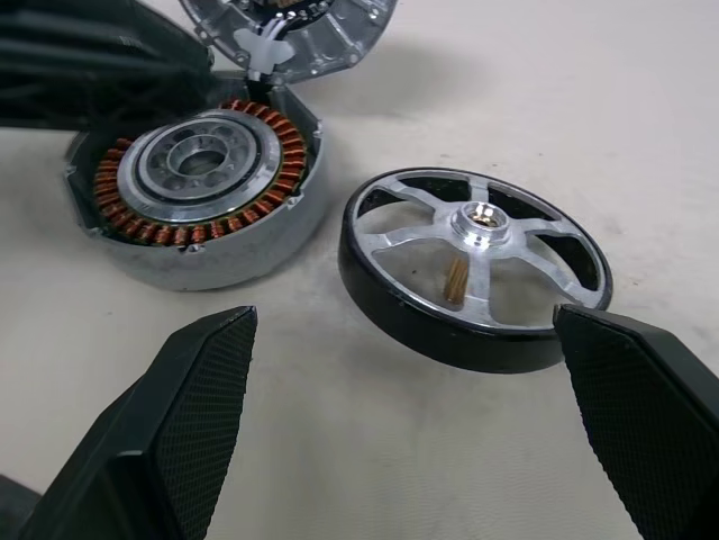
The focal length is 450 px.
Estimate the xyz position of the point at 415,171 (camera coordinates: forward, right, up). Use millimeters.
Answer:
(163, 21, 37)

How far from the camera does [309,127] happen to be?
171 mm

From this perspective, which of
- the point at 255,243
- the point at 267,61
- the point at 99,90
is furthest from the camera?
the point at 267,61

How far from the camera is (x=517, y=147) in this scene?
0.654 ft

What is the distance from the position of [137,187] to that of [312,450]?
109 millimetres

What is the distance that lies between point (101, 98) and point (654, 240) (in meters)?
0.194

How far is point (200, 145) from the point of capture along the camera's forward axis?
0.168m

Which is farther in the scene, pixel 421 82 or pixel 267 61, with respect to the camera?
pixel 421 82

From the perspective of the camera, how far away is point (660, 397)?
0.218ft

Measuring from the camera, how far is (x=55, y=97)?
4.28 inches

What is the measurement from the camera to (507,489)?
120 mm

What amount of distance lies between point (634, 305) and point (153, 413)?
0.158 metres

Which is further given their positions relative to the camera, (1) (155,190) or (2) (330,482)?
(1) (155,190)

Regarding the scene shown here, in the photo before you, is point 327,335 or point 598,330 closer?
point 598,330

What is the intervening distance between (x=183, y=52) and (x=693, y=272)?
0.187m

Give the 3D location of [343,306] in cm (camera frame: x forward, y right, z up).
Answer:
(15.3, -0.5, -1.2)

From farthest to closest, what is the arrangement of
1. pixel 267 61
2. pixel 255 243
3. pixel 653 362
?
1. pixel 267 61
2. pixel 255 243
3. pixel 653 362

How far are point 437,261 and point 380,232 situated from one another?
0.024m

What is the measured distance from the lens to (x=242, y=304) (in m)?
0.155

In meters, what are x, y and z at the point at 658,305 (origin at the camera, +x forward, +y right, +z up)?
(0.156, 0.106, -0.012)

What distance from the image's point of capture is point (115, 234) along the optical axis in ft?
0.480

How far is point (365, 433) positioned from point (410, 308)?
4.1 centimetres

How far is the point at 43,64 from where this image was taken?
0.337 feet
